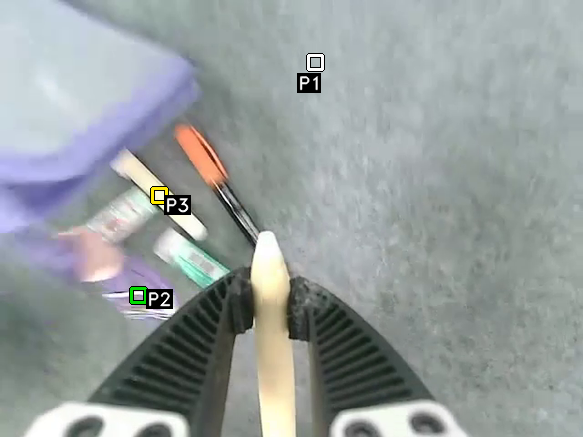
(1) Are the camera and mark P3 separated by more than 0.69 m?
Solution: No.
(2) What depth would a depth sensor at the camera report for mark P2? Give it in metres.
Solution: Looks like 0.28 m.
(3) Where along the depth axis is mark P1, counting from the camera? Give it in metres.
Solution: It's roughly 0.30 m from the lens.
